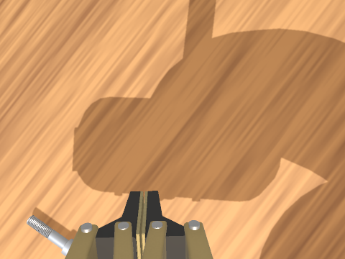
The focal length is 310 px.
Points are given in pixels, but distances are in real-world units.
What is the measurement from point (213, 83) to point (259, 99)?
2.7cm

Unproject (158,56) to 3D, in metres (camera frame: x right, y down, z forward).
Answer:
(-0.009, -0.044, 0.187)

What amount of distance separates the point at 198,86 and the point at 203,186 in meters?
0.057

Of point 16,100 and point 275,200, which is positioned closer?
point 275,200

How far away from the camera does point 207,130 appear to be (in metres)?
0.179

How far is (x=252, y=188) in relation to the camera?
17.2 centimetres

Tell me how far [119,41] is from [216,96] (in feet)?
0.226

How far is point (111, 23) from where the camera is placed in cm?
19.3

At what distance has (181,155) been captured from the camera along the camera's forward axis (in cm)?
17.8

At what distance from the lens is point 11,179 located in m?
0.185

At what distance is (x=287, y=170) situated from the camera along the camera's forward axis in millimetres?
172

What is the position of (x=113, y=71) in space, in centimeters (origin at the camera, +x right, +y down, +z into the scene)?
(-3.6, -3.6, 18.9)

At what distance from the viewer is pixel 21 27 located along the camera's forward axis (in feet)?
0.653

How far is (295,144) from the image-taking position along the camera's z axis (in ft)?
0.568

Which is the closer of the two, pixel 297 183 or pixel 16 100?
pixel 297 183

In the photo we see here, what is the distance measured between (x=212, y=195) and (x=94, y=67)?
105 millimetres
